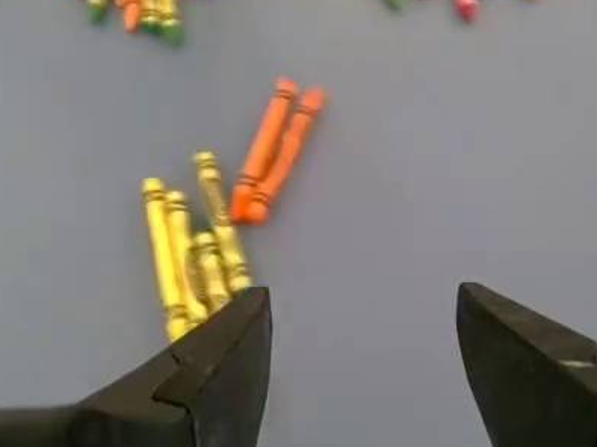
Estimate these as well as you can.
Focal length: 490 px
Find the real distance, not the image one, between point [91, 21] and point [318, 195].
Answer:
approx. 7.5 inches
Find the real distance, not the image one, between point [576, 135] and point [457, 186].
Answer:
approx. 3.2 inches
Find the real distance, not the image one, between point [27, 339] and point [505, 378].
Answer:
approx. 7.5 inches
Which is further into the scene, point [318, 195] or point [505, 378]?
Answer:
point [318, 195]
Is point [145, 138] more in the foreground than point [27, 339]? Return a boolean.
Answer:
false
